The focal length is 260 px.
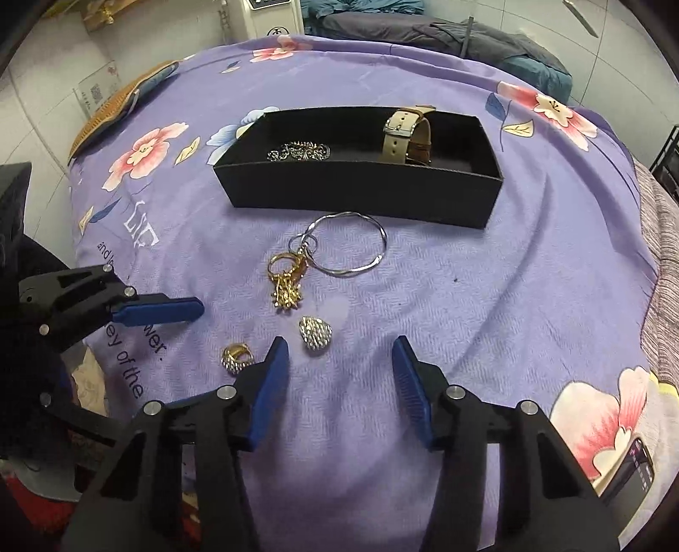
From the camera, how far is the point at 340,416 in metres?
0.11

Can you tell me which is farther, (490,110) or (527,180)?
(490,110)

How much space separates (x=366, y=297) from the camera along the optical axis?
0.461 feet

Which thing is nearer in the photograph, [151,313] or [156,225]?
[151,313]

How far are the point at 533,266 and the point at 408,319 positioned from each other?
0.09 meters

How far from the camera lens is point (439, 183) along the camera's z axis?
13.7 centimetres

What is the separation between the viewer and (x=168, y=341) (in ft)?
0.46

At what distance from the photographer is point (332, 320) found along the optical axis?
13.6cm

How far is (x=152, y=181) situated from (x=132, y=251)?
10.6 centimetres

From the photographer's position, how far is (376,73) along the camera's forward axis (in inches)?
13.11

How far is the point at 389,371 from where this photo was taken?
117mm

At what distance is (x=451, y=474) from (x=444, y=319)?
0.09 m

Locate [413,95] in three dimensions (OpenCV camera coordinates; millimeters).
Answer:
(98, -238, 276)

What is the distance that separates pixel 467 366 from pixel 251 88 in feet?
1.63

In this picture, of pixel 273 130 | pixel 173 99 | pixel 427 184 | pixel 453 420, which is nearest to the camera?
pixel 453 420

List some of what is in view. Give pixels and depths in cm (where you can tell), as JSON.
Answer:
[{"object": "silver chain", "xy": [299, 151]}, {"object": "phone", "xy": [634, 467]}, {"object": "beige strap watch", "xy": [405, 135], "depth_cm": 13.8}, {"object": "black open box", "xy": [361, 190], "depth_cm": 15.7}, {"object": "silver bangle", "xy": [349, 244]}]

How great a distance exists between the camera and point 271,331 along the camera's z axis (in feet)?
0.45

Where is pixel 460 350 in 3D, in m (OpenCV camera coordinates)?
(0.060, 0.037, 0.115)
